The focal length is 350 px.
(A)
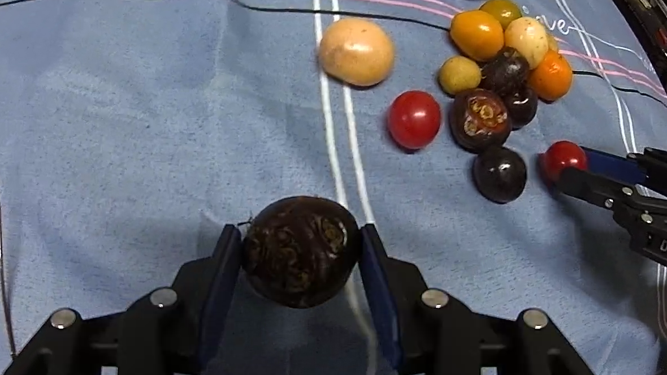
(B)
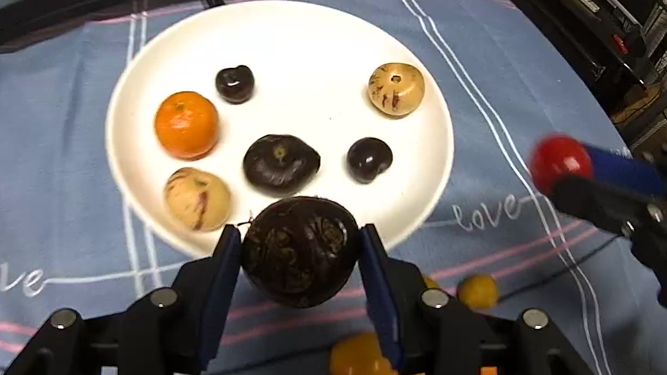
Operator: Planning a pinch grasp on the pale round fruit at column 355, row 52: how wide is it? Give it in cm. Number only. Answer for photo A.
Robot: 4.5
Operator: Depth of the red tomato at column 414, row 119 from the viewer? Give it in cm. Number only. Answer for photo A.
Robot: 17.5
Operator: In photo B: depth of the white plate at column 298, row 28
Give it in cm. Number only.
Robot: 31.6
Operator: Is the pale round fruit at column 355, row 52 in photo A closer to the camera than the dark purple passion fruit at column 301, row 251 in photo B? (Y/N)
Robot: N
